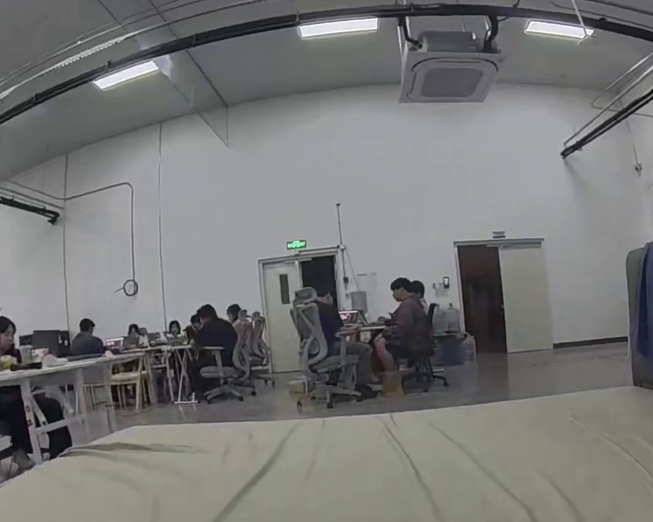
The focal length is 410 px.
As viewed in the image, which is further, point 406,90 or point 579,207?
point 579,207

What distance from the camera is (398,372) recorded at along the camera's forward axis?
14.083 ft

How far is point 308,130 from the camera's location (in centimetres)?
786.0

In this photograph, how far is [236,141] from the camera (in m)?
7.985

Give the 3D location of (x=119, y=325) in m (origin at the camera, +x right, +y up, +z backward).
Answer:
(-4.181, -1.129, -7.686)

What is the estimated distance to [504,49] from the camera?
254.20 inches

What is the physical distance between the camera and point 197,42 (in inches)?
149.80

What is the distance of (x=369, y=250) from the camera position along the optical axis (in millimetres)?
7389

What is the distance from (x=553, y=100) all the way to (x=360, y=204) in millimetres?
4601

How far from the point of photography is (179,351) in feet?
16.532

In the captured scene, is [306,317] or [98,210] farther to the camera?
[98,210]

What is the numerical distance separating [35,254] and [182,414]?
22.097 ft

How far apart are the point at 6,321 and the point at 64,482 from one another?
233.6 centimetres

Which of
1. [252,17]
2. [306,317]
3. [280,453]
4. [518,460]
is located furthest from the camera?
[252,17]

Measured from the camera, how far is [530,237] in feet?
23.313

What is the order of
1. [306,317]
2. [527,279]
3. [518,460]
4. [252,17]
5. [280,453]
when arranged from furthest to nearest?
1. [527,279]
2. [252,17]
3. [306,317]
4. [280,453]
5. [518,460]

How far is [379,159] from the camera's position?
762.4 centimetres

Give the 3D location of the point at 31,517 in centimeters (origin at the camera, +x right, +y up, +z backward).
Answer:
(-62.3, -47.5, -59.5)

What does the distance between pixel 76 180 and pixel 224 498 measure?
31.543 ft

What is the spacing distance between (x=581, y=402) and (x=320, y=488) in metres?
0.911

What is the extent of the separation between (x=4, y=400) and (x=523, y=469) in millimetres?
2890

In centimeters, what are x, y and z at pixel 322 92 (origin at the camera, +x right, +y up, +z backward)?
(-12.7, 335.4, -794.6)

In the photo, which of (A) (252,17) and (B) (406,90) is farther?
(A) (252,17)
